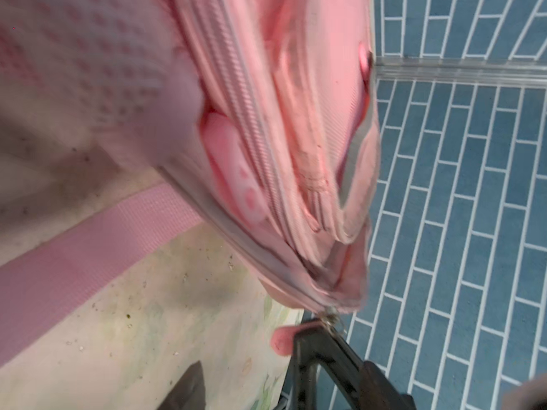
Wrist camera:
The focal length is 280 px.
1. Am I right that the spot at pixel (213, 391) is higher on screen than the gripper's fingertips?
no
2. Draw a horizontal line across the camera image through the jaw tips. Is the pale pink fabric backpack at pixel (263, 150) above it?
yes
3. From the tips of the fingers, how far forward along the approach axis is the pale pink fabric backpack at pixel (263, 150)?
1.2 inches
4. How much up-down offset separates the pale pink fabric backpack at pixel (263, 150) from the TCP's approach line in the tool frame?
2.4 inches up
